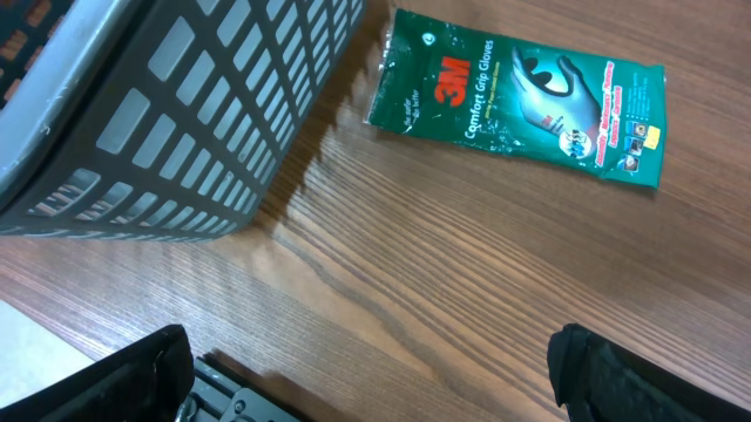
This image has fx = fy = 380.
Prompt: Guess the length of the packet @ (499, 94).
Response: 29.4 centimeters.

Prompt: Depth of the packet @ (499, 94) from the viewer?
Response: 38.5 centimeters.

